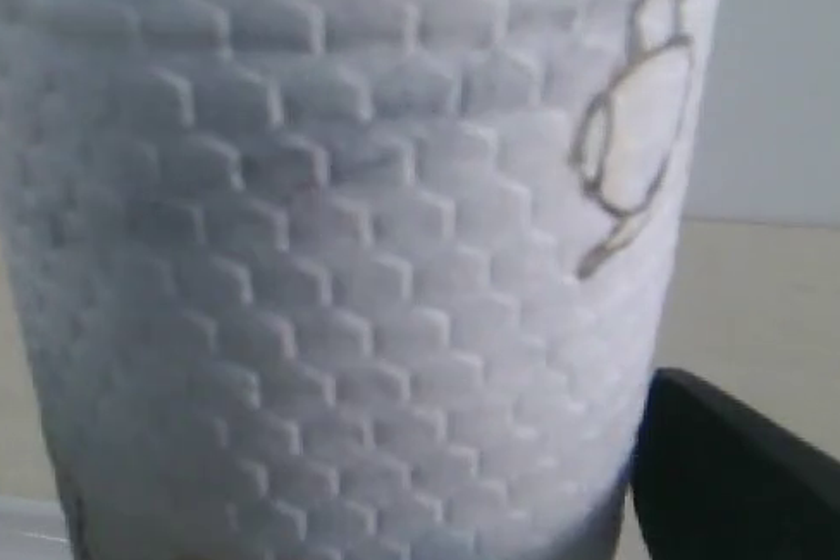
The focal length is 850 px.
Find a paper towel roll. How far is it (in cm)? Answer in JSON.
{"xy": [333, 97], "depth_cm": 6.3}
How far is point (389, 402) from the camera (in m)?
0.075
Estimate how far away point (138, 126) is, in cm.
6.7
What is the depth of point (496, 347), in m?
0.075
